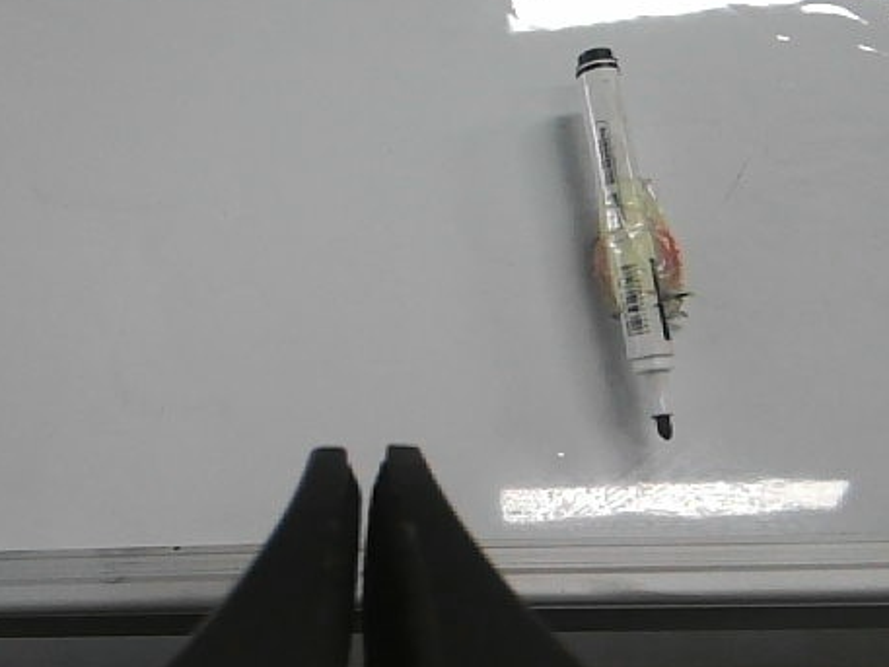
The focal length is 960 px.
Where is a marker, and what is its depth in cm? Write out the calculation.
Location: (639, 263)
Endpoints: (596, 254), (669, 231)
Size in the image = √((669 − 596)² + (254 − 231)²) = 77 px
Real size ≈ 2.6 cm
Distance from the camera = focal length × real size ÷ size in the image = 960 × 2.6 ÷ 77 = 32.4 cm
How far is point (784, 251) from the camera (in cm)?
34.1
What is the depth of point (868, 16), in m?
0.37
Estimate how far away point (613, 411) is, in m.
0.33
